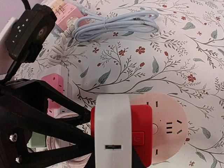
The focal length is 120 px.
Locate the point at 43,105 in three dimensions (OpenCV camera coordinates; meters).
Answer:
(-0.083, 0.026, 0.127)

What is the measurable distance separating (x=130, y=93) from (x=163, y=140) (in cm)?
9.3

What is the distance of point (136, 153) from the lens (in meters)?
0.072

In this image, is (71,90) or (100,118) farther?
(71,90)

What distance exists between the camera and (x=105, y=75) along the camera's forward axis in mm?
220

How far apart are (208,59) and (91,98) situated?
23.2 centimetres

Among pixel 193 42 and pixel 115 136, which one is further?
pixel 193 42

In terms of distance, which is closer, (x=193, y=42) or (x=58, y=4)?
(x=193, y=42)

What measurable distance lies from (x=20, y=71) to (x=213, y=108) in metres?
0.529

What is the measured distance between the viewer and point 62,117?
18.9cm

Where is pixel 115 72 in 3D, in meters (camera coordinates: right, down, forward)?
(0.006, -0.020, 0.216)

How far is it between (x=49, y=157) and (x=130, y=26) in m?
0.237

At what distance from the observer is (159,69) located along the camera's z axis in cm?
19.2

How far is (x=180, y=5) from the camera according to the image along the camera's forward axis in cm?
21.1

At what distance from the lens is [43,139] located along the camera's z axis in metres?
0.164

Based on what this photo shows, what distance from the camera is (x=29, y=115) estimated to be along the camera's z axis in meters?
0.062

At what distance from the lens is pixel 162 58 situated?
196 mm
